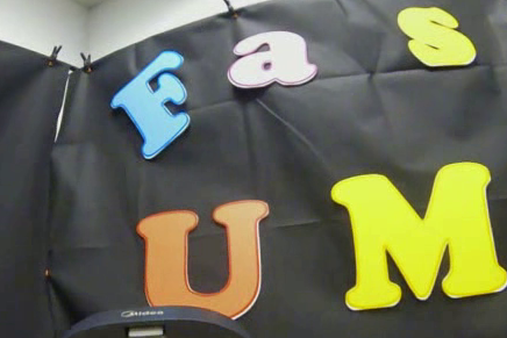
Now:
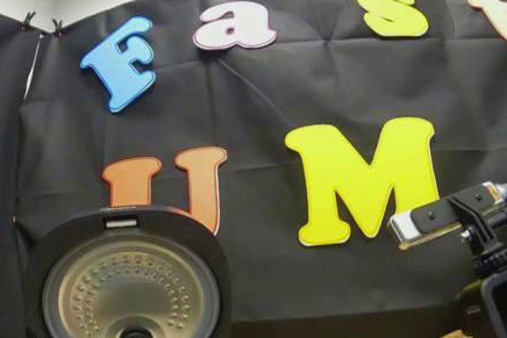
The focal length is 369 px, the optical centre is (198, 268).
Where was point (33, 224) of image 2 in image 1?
[66, 280]
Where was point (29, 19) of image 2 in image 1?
[56, 53]
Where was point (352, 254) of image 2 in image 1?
[402, 318]
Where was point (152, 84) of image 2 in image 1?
[187, 127]
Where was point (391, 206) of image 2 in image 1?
[445, 265]
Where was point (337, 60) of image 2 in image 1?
[384, 97]
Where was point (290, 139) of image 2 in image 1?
[336, 192]
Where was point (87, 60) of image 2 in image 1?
[118, 101]
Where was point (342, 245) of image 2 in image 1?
[392, 309]
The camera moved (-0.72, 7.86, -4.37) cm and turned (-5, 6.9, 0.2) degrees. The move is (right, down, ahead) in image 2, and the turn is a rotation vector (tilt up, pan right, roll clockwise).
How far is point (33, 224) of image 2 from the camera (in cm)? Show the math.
In image 1: (66, 280)
Lens distortion: too large to triangulate
Estimated depth: about 87.3 cm
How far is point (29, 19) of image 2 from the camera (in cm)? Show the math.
In image 1: (56, 53)
Lens distortion: too large to triangulate
Estimated depth: about 89.1 cm
